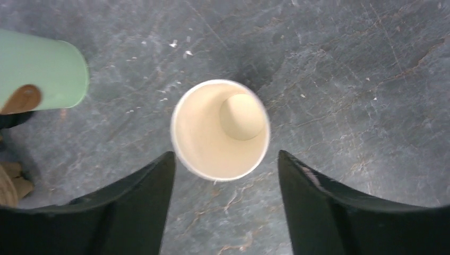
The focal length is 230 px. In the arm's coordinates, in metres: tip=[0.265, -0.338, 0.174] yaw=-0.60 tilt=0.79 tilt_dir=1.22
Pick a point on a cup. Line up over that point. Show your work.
Cup: pixel (44, 74)
Where the gripper would land: (256, 128)
Gap right in the picture ≈ -0.264 m
Gap up in the picture ≈ 0.071 m
Picture right, in the arm's axes = (cos(yaw), sin(yaw)) = (cos(-0.60), sin(-0.60)) = (0.825, -0.565)
Picture up, in the arm's axes = (-sin(yaw), cos(yaw)) = (0.565, 0.825)
Move = gap right × picture right + gap up × picture up = -0.264 × (0.825, -0.565) + 0.071 × (0.565, 0.825) = (-0.178, 0.208) m
Goal = tip + move = (0.265, -0.338) + (-0.178, 0.208) = (0.087, -0.130) m
Length of the move = √((-0.178)² + 0.208²) = 0.274 m
Lined up before the move (within 0.02 m)? 0.274 ≥ 0.02, so no
